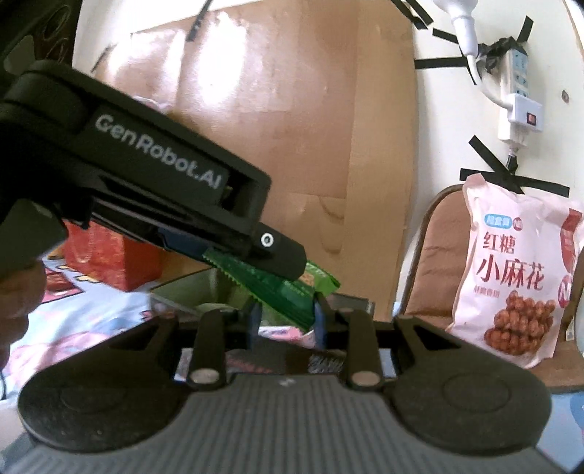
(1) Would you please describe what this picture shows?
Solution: A black robotic gripper with green tips is in front of a box-like container, with a red box and patterned cloth on the left, a pink-and-white printed bag on the right, and brown panels against a white wall behind.
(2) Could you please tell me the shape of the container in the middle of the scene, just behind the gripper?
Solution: It is roughly rectangular, like a box.
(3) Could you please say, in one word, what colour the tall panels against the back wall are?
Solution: Brown
(4) What depth does the camera see the red box at (109, 255) at? Give it in cm.
Solution: 39.1
